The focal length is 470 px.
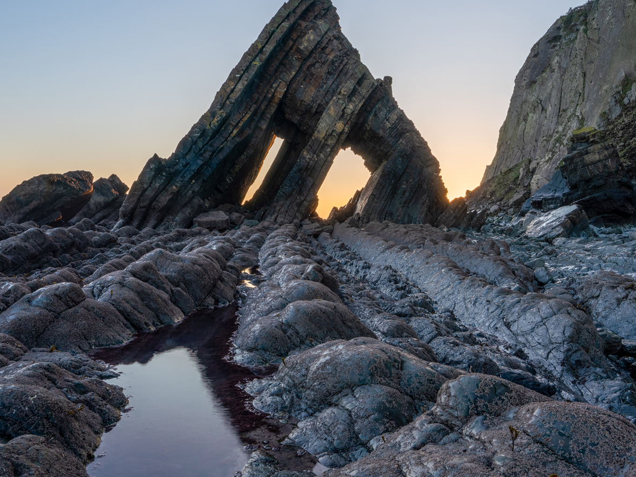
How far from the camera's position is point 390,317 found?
34.3ft

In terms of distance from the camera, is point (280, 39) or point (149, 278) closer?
point (149, 278)

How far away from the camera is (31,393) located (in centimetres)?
558

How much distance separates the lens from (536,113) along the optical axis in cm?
5349

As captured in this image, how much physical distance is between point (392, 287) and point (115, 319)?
26.5 ft

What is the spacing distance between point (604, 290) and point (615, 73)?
130 ft

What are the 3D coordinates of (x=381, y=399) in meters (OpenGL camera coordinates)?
(0.82, -2.04, -5.90)

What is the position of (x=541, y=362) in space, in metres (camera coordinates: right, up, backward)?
(4.28, -2.39, -8.44)

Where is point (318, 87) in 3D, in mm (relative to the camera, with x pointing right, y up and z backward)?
(142, 11088, -34625)

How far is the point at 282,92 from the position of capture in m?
33.7

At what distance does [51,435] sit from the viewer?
5.42m

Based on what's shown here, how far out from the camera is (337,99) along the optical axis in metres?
34.6

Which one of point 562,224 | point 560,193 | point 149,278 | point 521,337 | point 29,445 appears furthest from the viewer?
point 560,193

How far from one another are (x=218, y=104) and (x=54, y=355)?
89.0 ft

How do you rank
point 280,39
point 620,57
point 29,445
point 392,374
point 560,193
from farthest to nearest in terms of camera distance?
point 620,57
point 280,39
point 560,193
point 392,374
point 29,445

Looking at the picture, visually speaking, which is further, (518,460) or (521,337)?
(521,337)

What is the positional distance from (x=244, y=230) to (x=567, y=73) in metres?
40.4

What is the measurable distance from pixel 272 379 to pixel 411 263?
1029 centimetres

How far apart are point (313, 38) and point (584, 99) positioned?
95.6 feet

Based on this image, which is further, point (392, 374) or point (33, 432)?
point (392, 374)

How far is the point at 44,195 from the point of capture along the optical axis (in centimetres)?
3922

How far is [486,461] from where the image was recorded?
3.66 meters

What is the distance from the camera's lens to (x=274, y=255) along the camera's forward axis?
1978 cm
